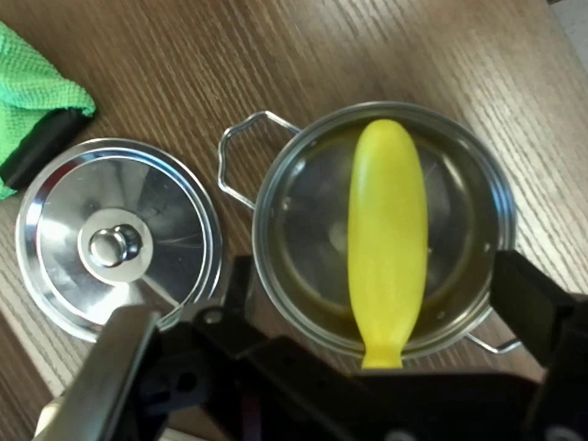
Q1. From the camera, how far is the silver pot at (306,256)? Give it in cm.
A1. 20.5

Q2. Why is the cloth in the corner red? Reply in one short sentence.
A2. The cloth in the corner is actually green, not red.

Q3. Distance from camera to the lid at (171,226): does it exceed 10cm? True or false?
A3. True.

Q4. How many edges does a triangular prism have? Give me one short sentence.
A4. A triangular prism has nine edges.

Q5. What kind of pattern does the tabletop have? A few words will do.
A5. streaky brown wood grain

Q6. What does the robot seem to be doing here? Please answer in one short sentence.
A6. It seems to be putting a yellow object into a metal pot or taking it out.

